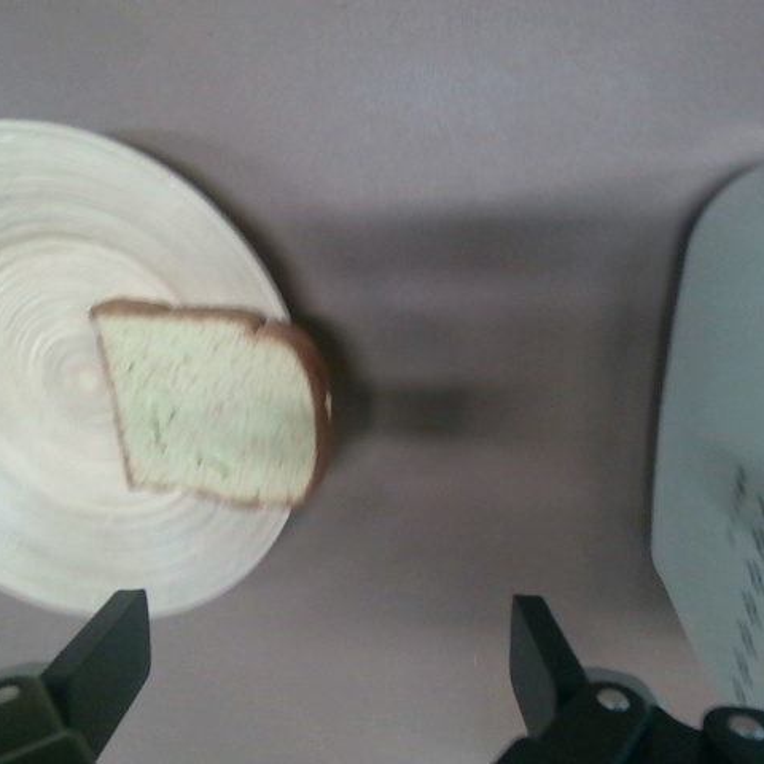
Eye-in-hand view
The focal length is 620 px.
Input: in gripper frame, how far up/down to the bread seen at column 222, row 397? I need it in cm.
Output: Go 3.2 cm up.
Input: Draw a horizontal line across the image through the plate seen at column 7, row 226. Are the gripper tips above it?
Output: No.
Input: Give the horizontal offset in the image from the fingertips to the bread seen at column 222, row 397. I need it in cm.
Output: Close to 7.3 cm to the left.
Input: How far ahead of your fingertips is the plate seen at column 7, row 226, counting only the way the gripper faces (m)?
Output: The plate seen at column 7, row 226 is 0.210 m ahead.
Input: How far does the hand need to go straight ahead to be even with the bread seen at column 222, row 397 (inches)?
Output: The bread seen at column 222, row 397: 7.2 in.
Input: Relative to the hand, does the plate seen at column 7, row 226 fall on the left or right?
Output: Left, I think.
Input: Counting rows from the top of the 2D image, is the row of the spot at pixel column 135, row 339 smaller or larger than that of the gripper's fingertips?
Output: The row number is smaller for the spot at pixel column 135, row 339.
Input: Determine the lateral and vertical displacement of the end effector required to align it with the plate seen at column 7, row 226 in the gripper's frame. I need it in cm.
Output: It's 20.2 cm to the left and 12.8 cm up in the gripper's frame.
